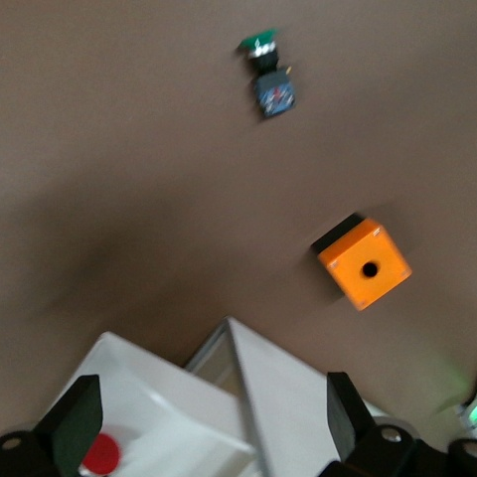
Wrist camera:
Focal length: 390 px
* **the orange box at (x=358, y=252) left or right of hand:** right
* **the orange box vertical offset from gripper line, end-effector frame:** 0.6in up
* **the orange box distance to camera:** 16.8in
